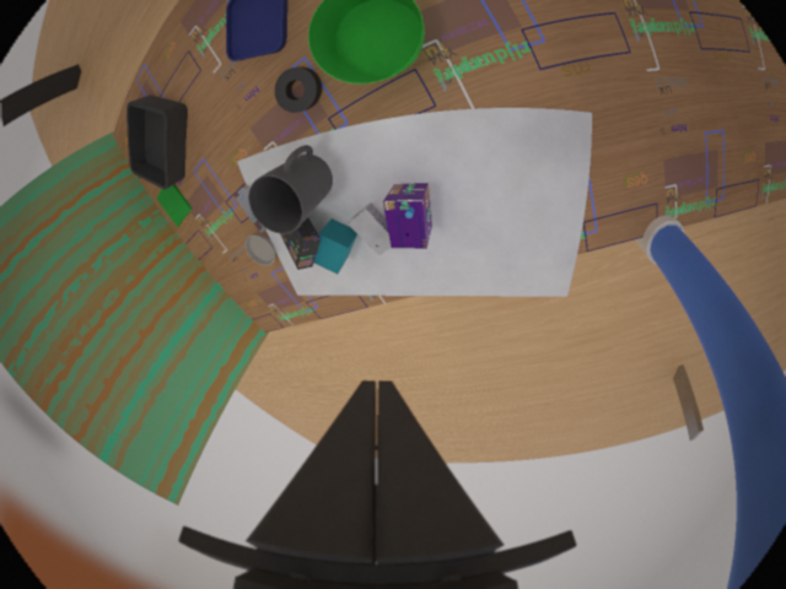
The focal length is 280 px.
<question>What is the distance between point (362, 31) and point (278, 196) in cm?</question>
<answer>28.6 cm</answer>
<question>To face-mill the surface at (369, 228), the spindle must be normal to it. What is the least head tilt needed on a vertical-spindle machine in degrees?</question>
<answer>0 degrees</answer>
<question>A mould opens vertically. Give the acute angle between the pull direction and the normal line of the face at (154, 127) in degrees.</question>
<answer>0 degrees</answer>
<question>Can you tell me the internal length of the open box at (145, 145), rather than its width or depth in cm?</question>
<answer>16.4 cm</answer>
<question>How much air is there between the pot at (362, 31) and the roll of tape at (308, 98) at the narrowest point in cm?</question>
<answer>3.9 cm</answer>
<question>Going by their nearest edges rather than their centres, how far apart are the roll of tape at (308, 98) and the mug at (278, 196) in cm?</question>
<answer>5.5 cm</answer>
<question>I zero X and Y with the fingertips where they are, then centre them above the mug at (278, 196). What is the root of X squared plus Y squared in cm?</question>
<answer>22.1 cm</answer>
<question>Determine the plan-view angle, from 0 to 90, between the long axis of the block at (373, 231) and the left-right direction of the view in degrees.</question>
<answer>48 degrees</answer>
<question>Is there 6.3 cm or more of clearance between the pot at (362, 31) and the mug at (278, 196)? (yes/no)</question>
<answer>Yes</answer>
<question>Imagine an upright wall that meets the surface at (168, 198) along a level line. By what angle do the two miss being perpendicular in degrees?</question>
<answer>0 degrees</answer>
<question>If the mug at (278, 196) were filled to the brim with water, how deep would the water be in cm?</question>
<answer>10.1 cm</answer>
